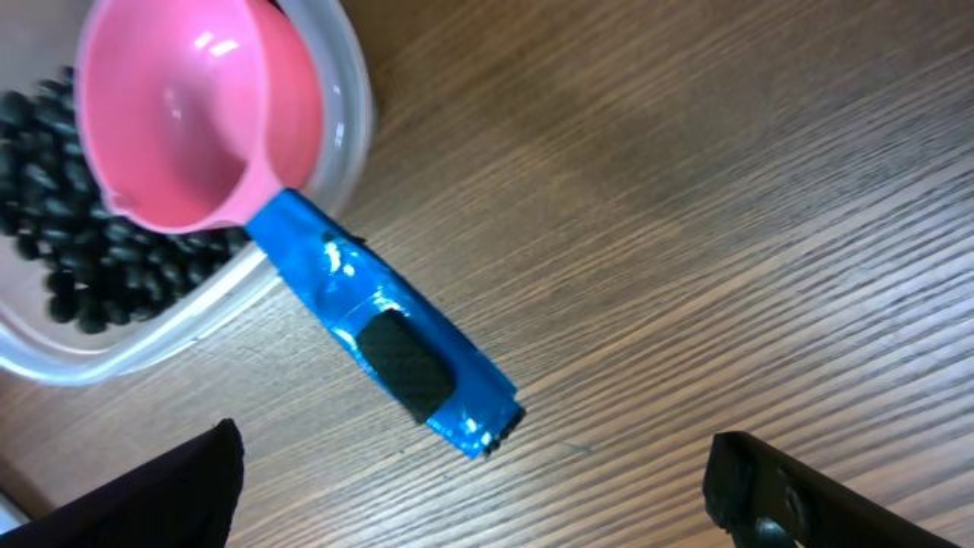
Q1. For the next grasp on the pink scoop at x=201, y=116, shift left or shift right?
A1. left

Q2. What is the projected distance from the fingertips to the pink scoop at x=201, y=116 along the approach direction? Give it in cm.
A2. ~10.1 cm

Q3. Self-check: in my camera frame, up or down to aim at the pink scoop at x=201, y=116?
A3. up

